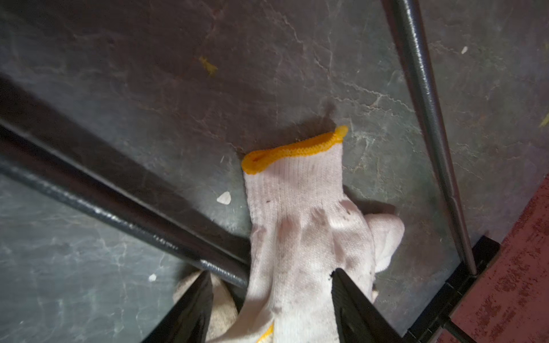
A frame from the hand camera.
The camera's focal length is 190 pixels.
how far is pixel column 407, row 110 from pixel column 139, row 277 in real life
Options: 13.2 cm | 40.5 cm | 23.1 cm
23.1 cm

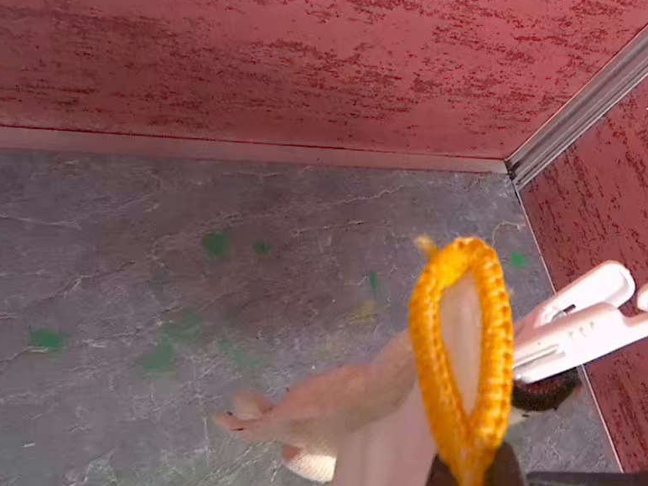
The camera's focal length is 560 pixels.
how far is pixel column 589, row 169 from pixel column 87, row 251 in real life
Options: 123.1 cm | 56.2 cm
56.2 cm

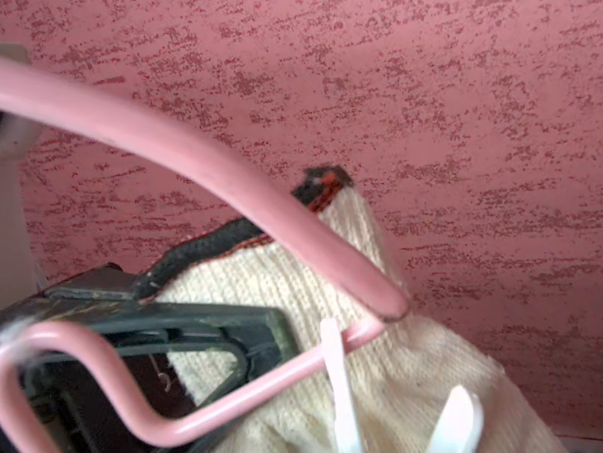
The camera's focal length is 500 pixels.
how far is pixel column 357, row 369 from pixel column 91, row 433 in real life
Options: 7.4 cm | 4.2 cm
7.4 cm

